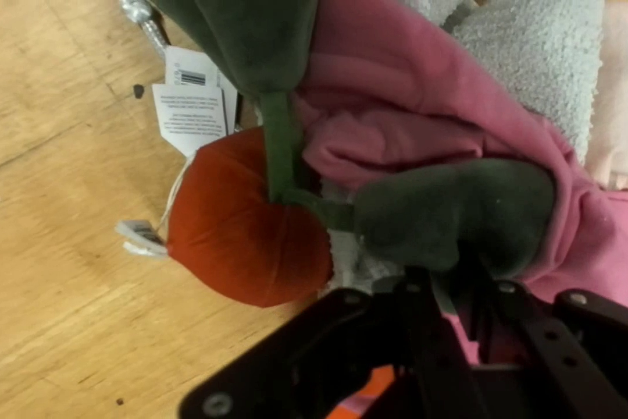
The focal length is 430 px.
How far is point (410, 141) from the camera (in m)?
0.15
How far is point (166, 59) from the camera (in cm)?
19.5
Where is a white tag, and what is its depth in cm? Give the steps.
Location: (189, 109)
Endpoints: (159, 122), (223, 114)
Apparent size = sqrt((223 - 159)^2 + (122 - 114)^2) = 64 px
True size: about 3.1 cm
Depth = focal length * true size / apparent size = 430 * 3.1 / 64 = 20.8 cm
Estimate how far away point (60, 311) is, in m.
0.23
